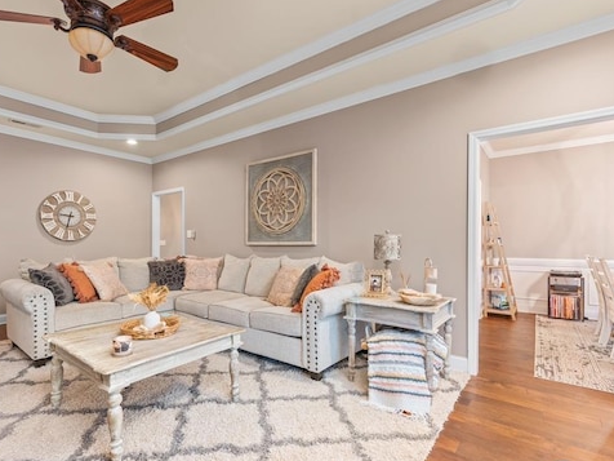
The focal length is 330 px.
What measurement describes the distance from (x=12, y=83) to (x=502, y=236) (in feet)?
24.3

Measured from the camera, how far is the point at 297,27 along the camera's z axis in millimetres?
2951

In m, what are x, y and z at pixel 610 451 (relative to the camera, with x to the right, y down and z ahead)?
(1.63, 1.21, 1.99)

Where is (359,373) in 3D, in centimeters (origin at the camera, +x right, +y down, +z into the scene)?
(42, 122, 285)

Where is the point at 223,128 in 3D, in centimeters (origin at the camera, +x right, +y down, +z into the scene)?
(-117, -139, 449)

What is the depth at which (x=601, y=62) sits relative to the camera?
2.63 metres

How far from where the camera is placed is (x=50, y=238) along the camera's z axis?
455 cm

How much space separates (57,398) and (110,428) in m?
0.86

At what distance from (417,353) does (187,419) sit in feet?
5.29

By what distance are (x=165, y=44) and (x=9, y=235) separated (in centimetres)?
348

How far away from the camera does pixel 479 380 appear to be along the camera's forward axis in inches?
112

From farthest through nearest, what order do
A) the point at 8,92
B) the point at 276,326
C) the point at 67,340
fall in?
the point at 8,92 → the point at 276,326 → the point at 67,340

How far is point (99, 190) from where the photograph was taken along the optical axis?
511 cm

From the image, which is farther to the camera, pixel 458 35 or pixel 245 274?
pixel 245 274

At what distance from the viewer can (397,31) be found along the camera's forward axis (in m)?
2.80

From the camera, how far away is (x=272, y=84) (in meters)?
3.55

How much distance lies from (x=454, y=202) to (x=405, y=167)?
0.57 metres

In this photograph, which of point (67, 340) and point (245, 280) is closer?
point (67, 340)

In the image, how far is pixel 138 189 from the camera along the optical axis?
567 cm

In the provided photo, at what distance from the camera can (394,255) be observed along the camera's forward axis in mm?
2899

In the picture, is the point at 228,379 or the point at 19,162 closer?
the point at 228,379

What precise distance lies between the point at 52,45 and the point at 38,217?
2.63 m

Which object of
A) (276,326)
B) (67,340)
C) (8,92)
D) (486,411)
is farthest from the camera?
(8,92)
